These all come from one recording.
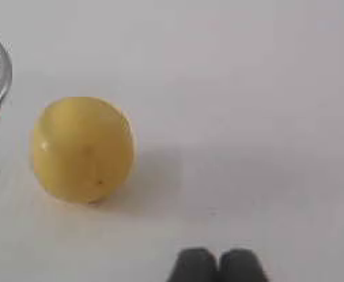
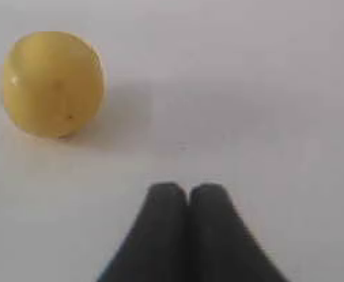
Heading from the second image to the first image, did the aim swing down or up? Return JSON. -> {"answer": "up"}
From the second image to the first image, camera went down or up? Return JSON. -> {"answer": "up"}
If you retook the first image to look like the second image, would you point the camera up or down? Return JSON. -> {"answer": "down"}
